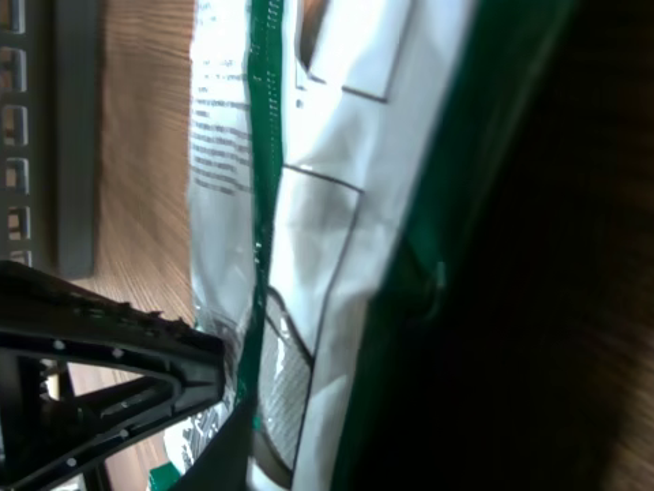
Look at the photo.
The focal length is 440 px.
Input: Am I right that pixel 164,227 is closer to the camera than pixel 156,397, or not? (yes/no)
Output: No
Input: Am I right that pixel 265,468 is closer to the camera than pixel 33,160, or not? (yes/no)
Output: Yes
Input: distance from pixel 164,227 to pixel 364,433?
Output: 17 cm
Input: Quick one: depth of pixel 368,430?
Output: 7 cm
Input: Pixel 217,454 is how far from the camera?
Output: 6 cm
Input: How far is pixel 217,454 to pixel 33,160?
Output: 32 cm
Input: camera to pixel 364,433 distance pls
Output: 7 cm
